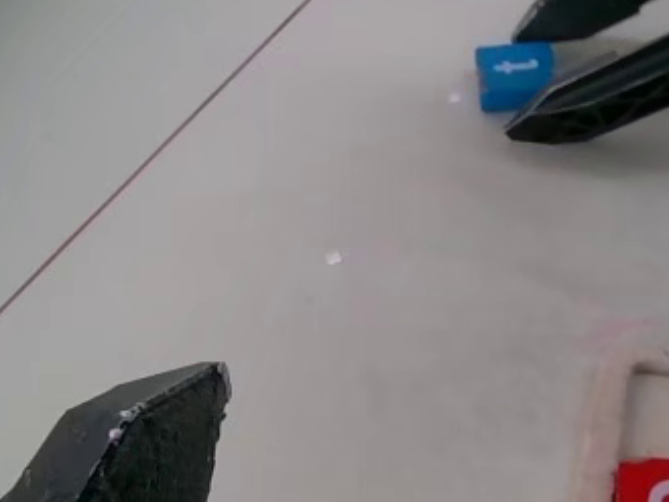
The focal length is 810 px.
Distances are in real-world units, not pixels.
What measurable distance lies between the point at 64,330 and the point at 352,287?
97mm

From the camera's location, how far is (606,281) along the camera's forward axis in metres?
0.244

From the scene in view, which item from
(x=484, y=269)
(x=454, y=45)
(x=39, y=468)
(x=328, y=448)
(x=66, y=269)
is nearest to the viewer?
(x=39, y=468)

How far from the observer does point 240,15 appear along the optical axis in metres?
0.390

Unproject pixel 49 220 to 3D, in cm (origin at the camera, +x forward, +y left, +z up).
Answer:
(31.6, 10.5, 1.1)

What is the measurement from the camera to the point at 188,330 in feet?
0.870

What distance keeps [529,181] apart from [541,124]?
0.073 feet

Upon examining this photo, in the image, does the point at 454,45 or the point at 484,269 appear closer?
the point at 484,269

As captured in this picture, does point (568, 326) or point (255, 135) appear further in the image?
point (255, 135)

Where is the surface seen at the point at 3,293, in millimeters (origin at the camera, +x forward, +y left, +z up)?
(294, 115, -16)

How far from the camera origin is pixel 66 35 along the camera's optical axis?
0.408m

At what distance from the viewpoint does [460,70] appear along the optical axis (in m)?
0.329

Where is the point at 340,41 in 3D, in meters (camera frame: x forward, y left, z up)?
(0.359, -0.004, 0.090)

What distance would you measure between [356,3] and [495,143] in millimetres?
119

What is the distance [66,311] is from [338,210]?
0.323 ft

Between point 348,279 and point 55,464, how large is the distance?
19.7 centimetres

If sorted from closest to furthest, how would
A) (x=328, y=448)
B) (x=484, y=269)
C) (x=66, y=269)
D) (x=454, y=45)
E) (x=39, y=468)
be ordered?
1. (x=39, y=468)
2. (x=328, y=448)
3. (x=484, y=269)
4. (x=66, y=269)
5. (x=454, y=45)

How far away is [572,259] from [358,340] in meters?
0.074

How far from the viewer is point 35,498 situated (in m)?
0.068

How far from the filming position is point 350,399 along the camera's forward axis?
23.4cm

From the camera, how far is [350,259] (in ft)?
0.893

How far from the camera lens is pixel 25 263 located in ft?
0.994

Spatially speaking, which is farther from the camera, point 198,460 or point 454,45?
point 454,45
